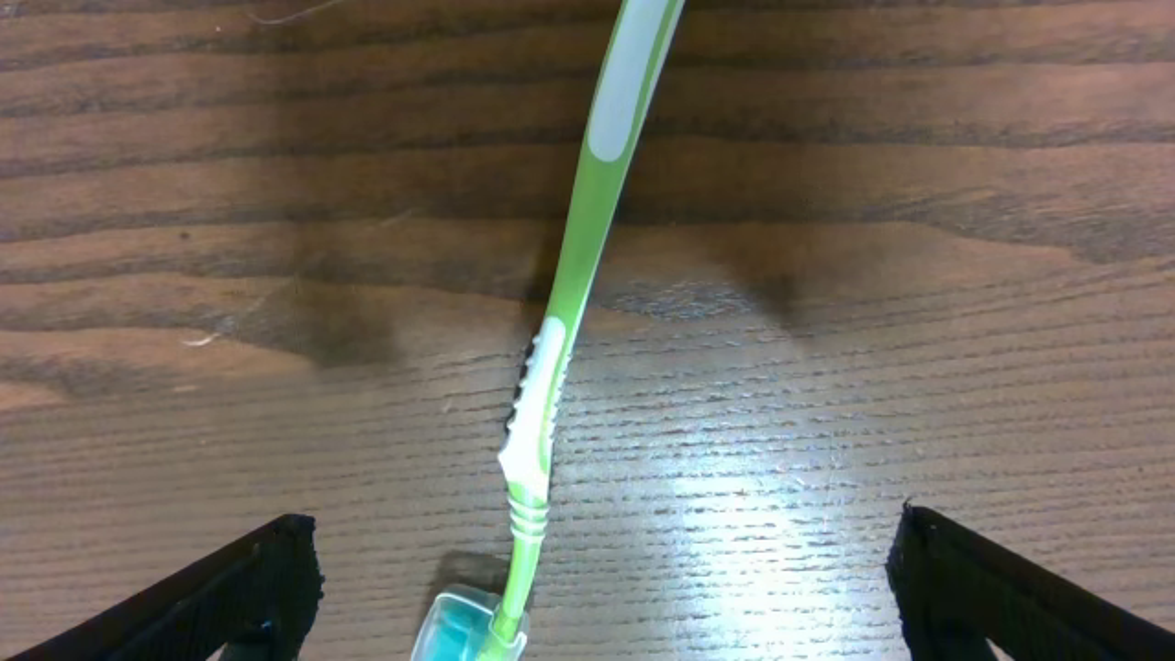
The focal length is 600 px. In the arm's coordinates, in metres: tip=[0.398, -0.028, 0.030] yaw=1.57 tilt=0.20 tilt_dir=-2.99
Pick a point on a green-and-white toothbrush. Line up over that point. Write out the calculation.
Green-and-white toothbrush: pixel (527, 458)
Where the gripper would land: (593, 438)
Offset right in the image ≈ -0.013 m
Offset up in the image ≈ 0.001 m
Image right, in the arm's axes = (cos(yaw), sin(yaw)) = (cos(1.57), sin(1.57)) = (0.001, 1.000)
Image up, in the arm's axes = (-sin(yaw), cos(yaw)) = (-1.000, 0.001)
Move = offset right · image right + offset up · image up = -0.013 · (0.001, 1.000) + 0.001 · (-1.000, 0.001) = (-0.001, -0.013) m
New position = tip + move = (0.398, -0.028) + (-0.001, -0.013) = (0.397, -0.041) m
Length of the move = √((-0.001)² + (-0.013)²) = 0.013 m
Already lined up (within 0.02 m)? 0.013 < 0.02, so yes
